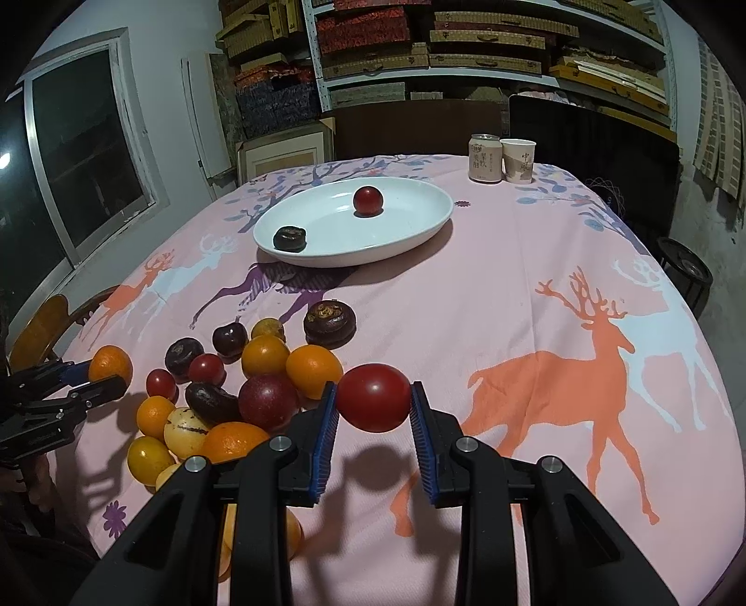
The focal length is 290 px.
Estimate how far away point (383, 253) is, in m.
0.27
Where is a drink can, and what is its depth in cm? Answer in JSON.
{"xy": [485, 157], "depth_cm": 43.3}
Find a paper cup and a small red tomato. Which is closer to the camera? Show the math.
Paper cup: pixel (518, 161), depth ≈ 42.5 cm
Small red tomato: pixel (374, 396), depth ≈ 10.8 cm
Comparison: 10.8 < 42.5
Closer to the camera: small red tomato
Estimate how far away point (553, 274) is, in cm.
24.4
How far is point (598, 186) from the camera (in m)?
0.93
